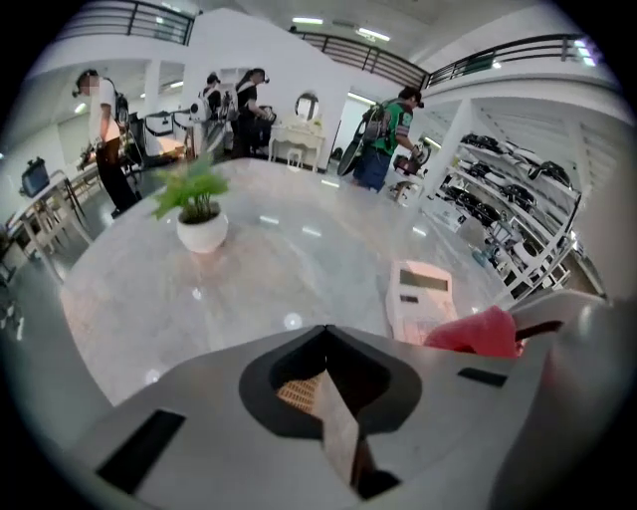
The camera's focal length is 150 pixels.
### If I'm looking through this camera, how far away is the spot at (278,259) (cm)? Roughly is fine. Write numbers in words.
nineteen centimetres

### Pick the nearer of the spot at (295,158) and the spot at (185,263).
the spot at (185,263)

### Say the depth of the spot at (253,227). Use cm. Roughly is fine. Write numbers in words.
twenty-two centimetres

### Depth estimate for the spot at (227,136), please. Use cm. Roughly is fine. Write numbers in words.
two hundred thirty-five centimetres

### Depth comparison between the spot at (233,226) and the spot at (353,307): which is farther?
the spot at (233,226)

